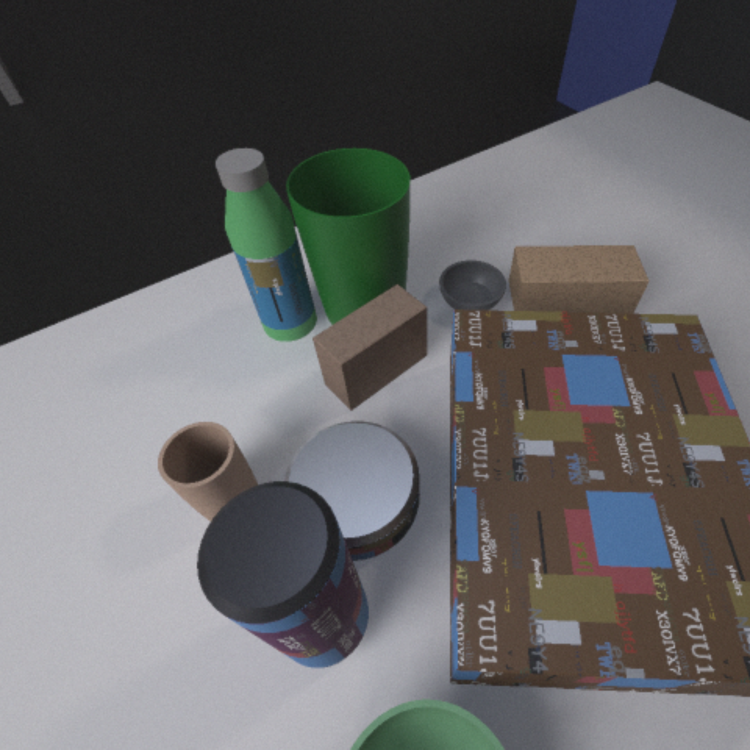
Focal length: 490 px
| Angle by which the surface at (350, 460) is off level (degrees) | 0° |
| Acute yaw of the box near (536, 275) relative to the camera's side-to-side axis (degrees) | 2° |
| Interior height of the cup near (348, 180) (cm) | 11.5 centimetres |
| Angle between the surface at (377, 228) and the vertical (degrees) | 2° |
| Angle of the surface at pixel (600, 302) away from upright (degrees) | 0° |
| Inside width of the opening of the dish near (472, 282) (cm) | 5.2 centimetres |
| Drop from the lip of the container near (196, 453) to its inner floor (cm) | 5.8 centimetres |
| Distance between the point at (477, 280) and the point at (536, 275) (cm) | 6.6 centimetres |
